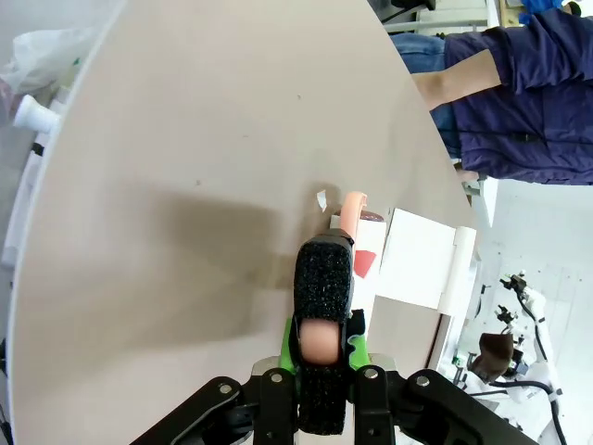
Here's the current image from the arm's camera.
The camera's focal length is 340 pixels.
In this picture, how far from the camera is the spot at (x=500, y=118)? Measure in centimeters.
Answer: 51.0
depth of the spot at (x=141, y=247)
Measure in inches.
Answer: 5.9
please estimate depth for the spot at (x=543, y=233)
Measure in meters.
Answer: 3.068
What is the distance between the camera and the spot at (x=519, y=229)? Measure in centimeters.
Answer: 326.9
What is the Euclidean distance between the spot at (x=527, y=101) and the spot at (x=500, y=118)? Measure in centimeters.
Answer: 6.7
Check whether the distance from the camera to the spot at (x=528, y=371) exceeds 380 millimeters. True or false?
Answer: True.
